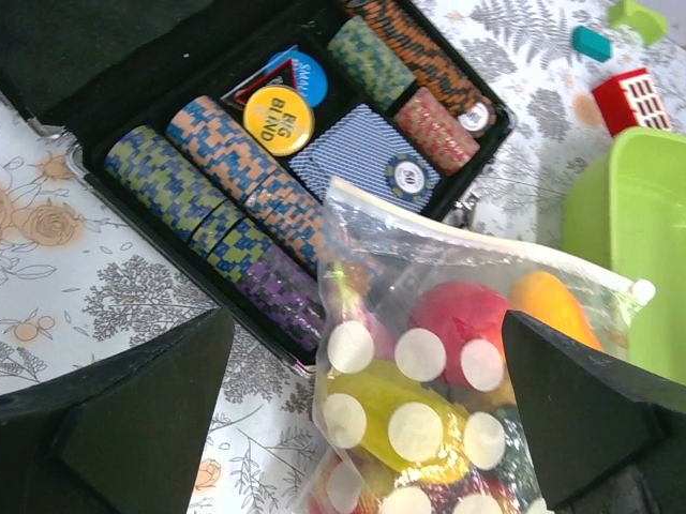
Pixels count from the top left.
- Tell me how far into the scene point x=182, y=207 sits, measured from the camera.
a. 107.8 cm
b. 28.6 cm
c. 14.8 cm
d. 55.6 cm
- b
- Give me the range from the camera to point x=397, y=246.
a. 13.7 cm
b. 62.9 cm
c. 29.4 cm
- c
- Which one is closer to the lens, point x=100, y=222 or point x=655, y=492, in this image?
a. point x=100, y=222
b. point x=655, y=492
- b
